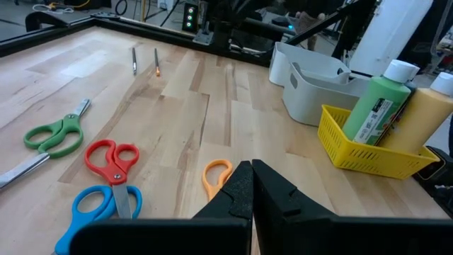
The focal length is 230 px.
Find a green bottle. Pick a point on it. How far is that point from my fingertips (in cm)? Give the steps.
Where the fingertips would meet: pixel (249, 170), depth ≈ 11.0 cm
Green bottle: pixel (381, 101), depth ≈ 29.3 cm
Forward = object depth − fingertip depth = 29.3 − 11.0 = 18.3 cm
Right of the fingertips ≈ 18.7 cm
Down from the fingertips ≈ -5.6 cm
Total distance = √(forward² + right² + down²) = √(18.3² + 18.7² + (-5.6)²) = 26.8 cm
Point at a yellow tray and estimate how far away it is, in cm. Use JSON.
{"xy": [357, 156], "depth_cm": 33.0}
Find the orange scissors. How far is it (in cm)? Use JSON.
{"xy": [211, 188], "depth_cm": 25.2}
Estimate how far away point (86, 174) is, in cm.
23.7
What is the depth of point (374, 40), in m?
3.300
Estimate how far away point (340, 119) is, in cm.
40.3
